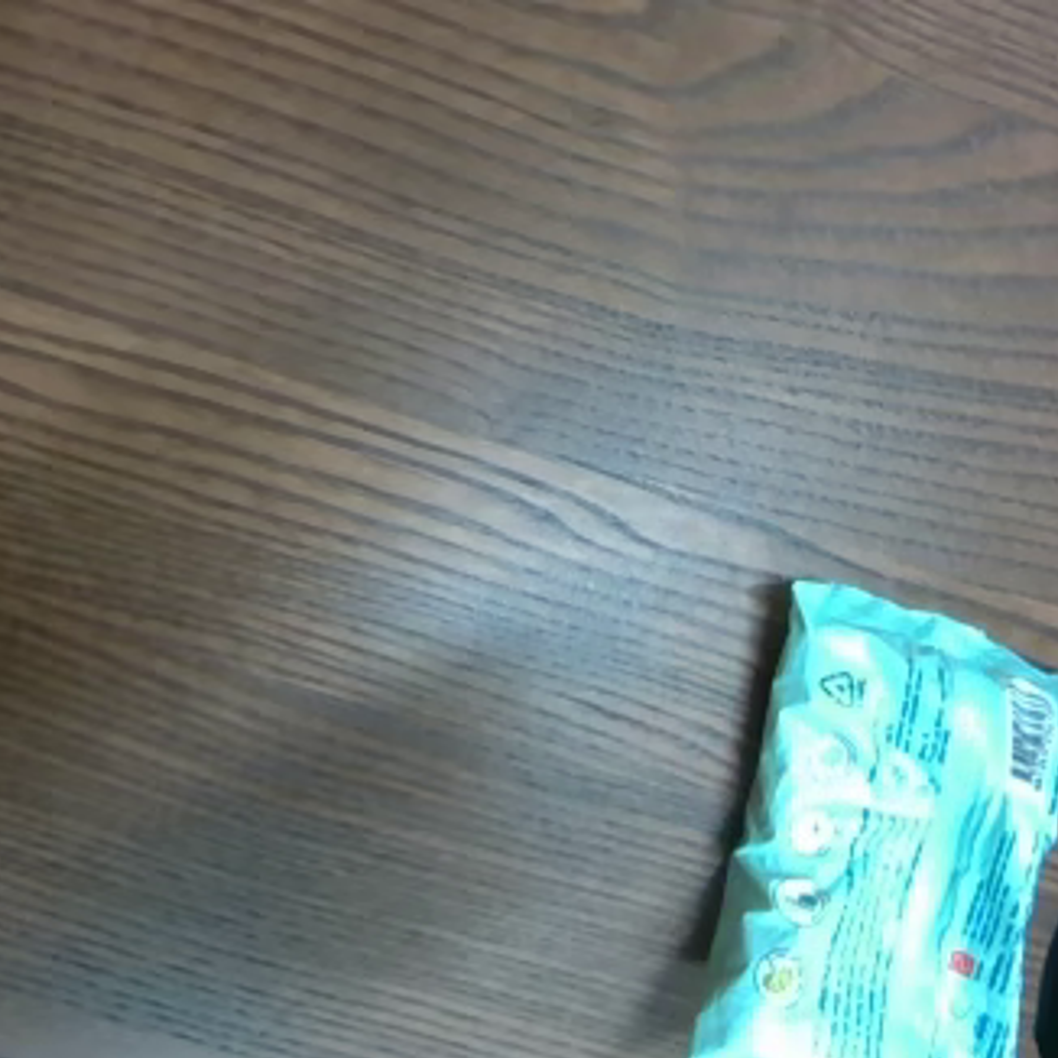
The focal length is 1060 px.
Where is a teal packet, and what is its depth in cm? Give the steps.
Location: (926, 741)
Opposite edges: (745, 842), (1030, 906)
Span in pixels = √((1030 - 745)² + (906 - 842)²) = 292 px
Actual span ≈ 6.8 cm
Distance = focal length · actual span / span in pixels = 1060 · 6.8 / 292 = 24.7 cm
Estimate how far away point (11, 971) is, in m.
0.26
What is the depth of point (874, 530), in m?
0.27
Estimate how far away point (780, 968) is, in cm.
24.4
